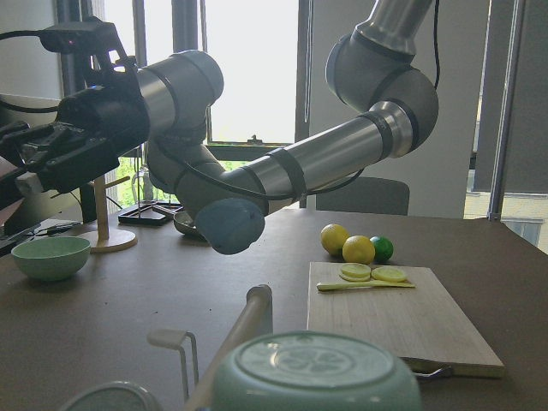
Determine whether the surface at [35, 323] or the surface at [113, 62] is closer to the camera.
The surface at [113, 62]
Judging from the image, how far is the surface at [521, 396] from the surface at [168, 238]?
Approximately 0.800 m
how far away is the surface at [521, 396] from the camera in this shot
Approximately 0.446 m
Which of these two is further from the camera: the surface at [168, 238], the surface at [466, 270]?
The surface at [168, 238]
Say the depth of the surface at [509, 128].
Approximately 1.190 m
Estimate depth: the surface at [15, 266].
Approximately 0.803 m
